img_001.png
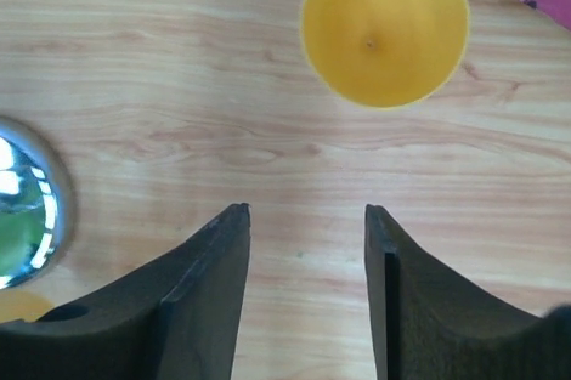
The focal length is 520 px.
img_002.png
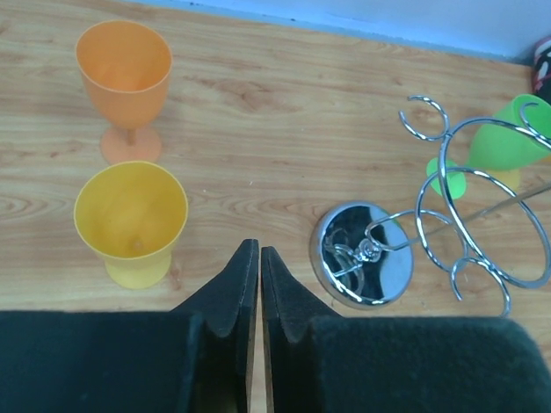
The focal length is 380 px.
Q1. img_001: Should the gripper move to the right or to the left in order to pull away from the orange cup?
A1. Left

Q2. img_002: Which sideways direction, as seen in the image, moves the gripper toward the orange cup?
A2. Left

